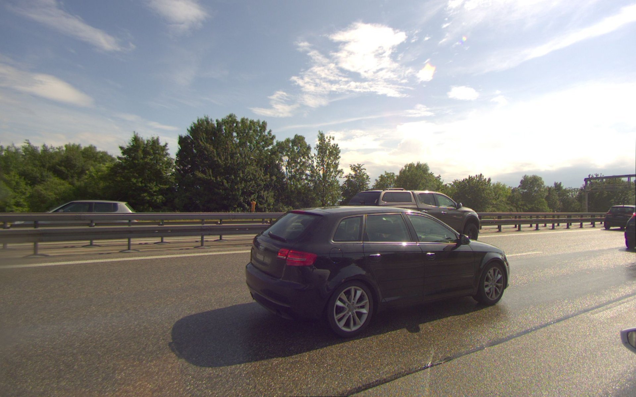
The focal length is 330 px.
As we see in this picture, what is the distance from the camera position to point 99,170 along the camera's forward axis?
32.0 m

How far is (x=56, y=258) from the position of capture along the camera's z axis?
7391 mm

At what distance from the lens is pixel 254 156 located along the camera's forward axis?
3908 cm

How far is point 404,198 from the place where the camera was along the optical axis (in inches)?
407

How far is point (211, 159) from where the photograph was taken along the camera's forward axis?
34649mm

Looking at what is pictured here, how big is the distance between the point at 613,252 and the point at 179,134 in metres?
39.0

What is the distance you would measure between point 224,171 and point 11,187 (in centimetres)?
2795

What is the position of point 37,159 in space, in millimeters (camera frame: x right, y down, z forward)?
(-39481, -5585, 45590)

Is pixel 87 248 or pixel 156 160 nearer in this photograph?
pixel 87 248

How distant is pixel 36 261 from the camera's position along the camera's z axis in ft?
23.1

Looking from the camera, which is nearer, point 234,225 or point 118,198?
point 234,225

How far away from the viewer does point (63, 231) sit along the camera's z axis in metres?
8.25

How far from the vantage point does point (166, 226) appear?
9392 millimetres

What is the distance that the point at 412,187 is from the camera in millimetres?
49805

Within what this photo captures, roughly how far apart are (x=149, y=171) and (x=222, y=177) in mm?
6609

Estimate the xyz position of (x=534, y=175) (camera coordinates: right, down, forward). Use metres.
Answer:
(46.60, -5.30, 70.92)

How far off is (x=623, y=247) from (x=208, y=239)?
571 inches

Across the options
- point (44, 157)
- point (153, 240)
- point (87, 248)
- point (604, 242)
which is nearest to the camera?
point (87, 248)

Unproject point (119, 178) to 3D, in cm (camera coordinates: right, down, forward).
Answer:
(-1893, -207, 3070)

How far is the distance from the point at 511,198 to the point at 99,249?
7435 centimetres

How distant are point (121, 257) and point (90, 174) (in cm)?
3078

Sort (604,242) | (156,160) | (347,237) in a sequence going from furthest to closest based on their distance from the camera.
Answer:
1. (156,160)
2. (604,242)
3. (347,237)

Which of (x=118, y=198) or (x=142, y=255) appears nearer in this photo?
(x=142, y=255)
